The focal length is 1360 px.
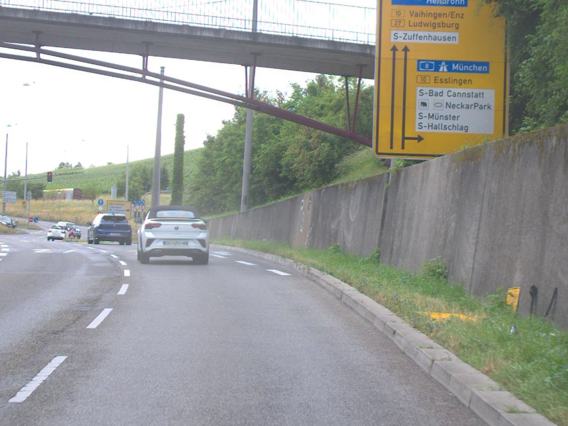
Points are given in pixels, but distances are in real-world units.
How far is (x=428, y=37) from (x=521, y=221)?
11176mm

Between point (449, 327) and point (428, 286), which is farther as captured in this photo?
point (428, 286)

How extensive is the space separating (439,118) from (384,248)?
13.7 ft

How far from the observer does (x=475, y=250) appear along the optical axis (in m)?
19.6

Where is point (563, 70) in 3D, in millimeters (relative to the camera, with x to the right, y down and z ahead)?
(4821, -2451, 23498)

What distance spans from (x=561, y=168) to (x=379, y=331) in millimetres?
3105

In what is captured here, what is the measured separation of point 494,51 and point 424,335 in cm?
1357

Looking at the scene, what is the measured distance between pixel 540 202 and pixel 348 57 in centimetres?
2760

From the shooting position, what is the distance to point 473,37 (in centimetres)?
2745

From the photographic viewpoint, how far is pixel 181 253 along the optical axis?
3427 centimetres

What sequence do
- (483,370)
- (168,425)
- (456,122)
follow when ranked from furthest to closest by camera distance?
(456,122) > (483,370) > (168,425)

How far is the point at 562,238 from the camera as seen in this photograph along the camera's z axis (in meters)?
14.7

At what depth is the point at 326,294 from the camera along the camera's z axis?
75.8 feet

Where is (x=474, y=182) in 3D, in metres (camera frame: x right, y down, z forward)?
(2.91, -0.47, 20.78)

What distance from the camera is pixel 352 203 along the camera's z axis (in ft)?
121

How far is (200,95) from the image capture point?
44.9m

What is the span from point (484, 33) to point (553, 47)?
154 inches

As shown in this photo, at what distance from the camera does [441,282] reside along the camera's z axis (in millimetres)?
20786

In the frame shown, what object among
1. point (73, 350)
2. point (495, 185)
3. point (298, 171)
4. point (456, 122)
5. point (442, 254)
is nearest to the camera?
point (73, 350)

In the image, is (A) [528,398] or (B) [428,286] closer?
(A) [528,398]

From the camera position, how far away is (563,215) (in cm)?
1478

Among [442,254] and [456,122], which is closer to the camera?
[442,254]

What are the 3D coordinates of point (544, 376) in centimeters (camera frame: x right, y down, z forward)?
(198, 123, 1035)
